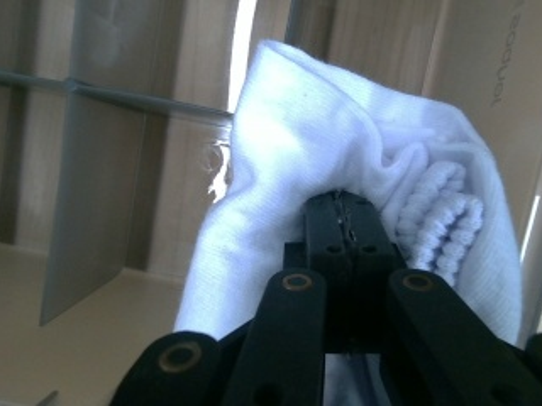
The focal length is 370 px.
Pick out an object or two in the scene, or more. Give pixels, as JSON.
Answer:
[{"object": "white sock", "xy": [346, 159]}]

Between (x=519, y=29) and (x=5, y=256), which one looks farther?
(x=5, y=256)

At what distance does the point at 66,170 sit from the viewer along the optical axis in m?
0.113

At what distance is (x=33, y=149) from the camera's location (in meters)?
0.163

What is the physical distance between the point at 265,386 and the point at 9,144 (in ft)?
0.545

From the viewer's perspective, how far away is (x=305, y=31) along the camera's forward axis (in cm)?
14.6

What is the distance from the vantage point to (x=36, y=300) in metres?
0.133

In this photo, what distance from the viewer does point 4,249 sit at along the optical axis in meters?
0.167

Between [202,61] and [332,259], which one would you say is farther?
[202,61]

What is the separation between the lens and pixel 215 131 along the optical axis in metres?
0.154

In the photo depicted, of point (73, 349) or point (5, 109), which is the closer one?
point (73, 349)

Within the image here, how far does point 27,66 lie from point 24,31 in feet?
0.046

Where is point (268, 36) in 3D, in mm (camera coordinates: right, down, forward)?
(-1, -67, 148)

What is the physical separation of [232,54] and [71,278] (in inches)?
4.01

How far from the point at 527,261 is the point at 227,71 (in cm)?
12.4

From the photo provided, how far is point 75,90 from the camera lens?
4.25 inches

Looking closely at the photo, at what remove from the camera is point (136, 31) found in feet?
0.440

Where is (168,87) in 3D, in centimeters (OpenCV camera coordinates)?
(-4.2, -4.8, 15.4)
